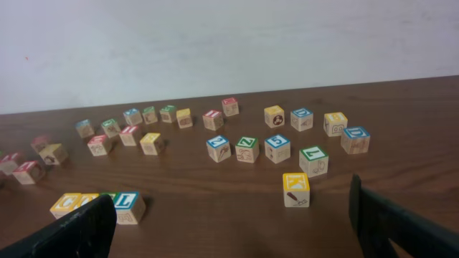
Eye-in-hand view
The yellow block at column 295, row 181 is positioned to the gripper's right.
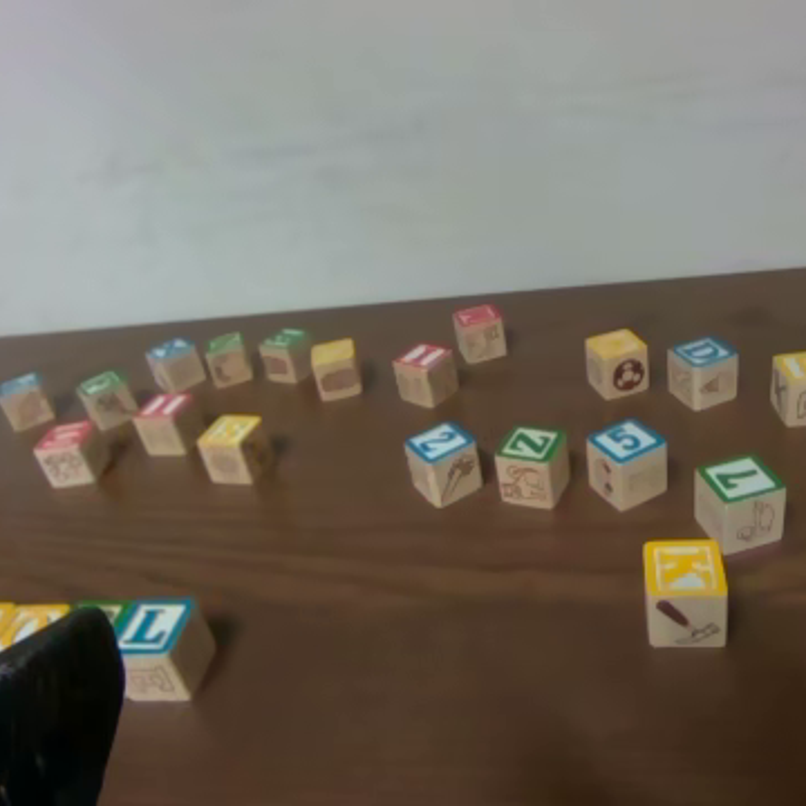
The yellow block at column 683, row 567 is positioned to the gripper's right.
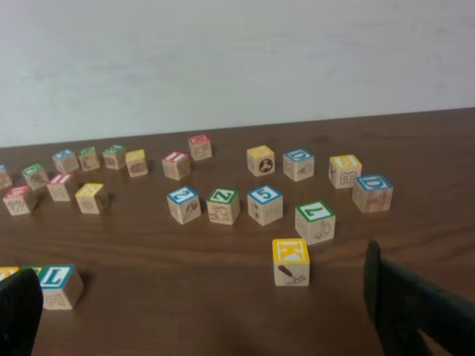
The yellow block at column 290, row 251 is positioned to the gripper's right.
